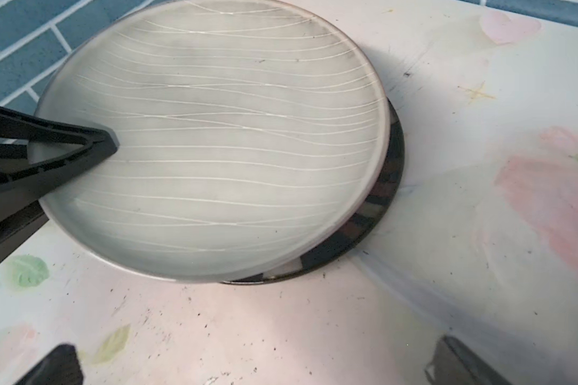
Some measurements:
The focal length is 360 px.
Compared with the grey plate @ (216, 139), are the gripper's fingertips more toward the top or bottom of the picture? Bottom.
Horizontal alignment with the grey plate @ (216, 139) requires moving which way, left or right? Left.
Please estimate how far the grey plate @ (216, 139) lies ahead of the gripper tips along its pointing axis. 139 mm.
